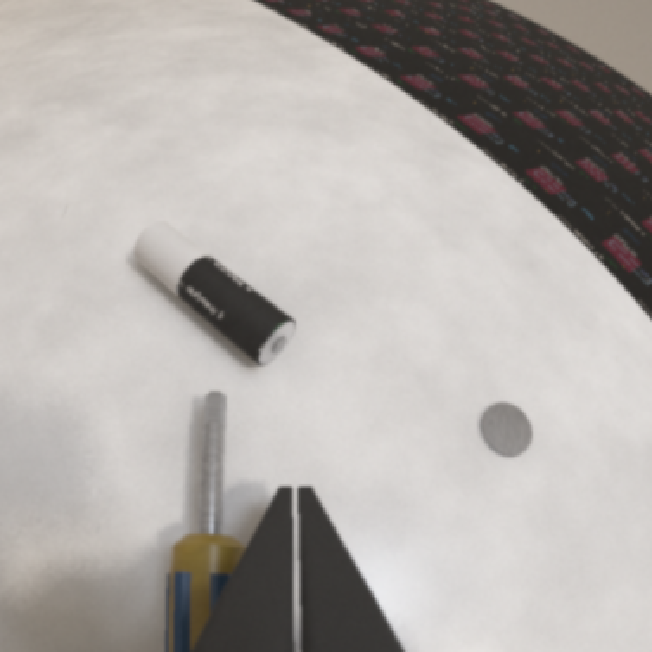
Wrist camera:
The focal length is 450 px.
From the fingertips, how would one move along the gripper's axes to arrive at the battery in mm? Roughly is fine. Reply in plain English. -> The three-part move needed to put the fingertips on the battery is 25 mm left, 41 mm up and 50 mm forward.
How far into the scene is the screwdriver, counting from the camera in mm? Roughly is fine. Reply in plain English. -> The estimated depth of the screwdriver from the camera is 91 mm.
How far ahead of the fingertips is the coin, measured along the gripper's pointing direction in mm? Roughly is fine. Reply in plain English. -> The coin lies ahead of the gripper tips, along the gripper axis, by 33 mm.
